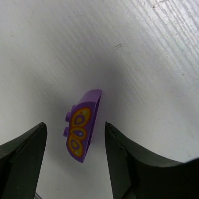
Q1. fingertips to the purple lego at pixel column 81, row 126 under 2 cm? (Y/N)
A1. Y

